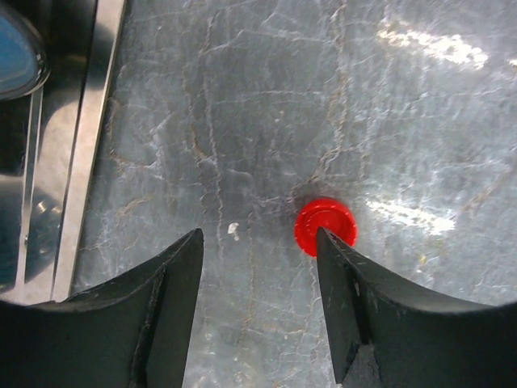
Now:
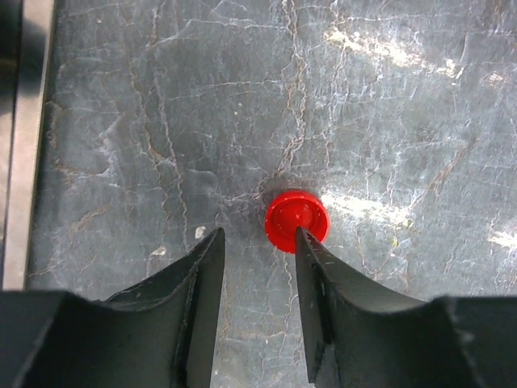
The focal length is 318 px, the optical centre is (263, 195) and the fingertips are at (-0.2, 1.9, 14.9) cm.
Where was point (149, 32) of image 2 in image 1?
[202, 40]
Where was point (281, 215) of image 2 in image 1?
[311, 221]
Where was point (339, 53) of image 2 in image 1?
[384, 70]
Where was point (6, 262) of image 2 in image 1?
[62, 236]
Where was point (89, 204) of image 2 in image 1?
[136, 192]
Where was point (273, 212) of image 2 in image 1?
[304, 217]
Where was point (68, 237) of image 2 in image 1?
[115, 219]
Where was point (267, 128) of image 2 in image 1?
[305, 137]
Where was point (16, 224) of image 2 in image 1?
[73, 204]
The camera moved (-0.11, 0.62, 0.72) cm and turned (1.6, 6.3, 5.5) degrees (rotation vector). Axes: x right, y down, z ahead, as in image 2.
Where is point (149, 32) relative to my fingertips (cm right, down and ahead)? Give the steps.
Same point in image 1: (202, 40)
Lens distortion: small
Without the rotation = (202, 40) rotated by (-1.6, -6.3, -5.5) degrees = (151, 55)
Disparity in y = 55 - 32 = 23 px
Pixels from centre = 55 - 195 = -140 px
Depth = (focal length * move down - pixels from centre * move ahead) / disparity = (318 * 0.62 - (-140) * 0.72) / 23 = (197.16 - (-100.8)) / 23 = 297.96 / 23 = 13.0 cm
Right of the camera = (x - centre x) * depth / focal length = (149 - 263) * 13.0 / 318 = -4.7 cm
Down from the camera = (y - centre y) * depth / focal length = (32 - 195) * 13.0 / 318 = -6.7 cm
Offset = (right, down, depth) - fingertips = (-4.7, -6.7, 13.0) - (-0.2, 1.9, 14.9) = (-4.5, -8.6, -1.9) cm
Would the fingertips close on that exact spot? no
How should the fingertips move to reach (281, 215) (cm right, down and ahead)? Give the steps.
Same point in image 1: (311, 221)
Lens distortion: small
Without the rotation = (311, 221) rotated by (-1.6, -6.3, -5.5) degrees = (278, 227)
Disparity in y = 227 - 215 = 12 px
Pixels from centre = 227 - 195 = 32 px
Depth = (focal length * move down - pixels from centre * move ahead) / disparity = (318 * 0.62 - 32 * 0.72) / 12 = (197.16 - 23.04) / 12 = 174.12 / 12 = 14.5 cm
Right of the camera = (x - centre x) * depth / focal length = (281 - 263) * 14.5 / 318 = 0.8 cm
Down from the camera = (y - centre y) * depth / focal length = (215 - 195) * 14.5 / 318 = 0.9 cm
Offset = (right, down, depth) - fingertips = (0.8, 0.9, 14.5) - (-0.2, 1.9, 14.9) = (1.0, -1.0, -0.4) cm
Would the fingertips close on that exact spot? yes
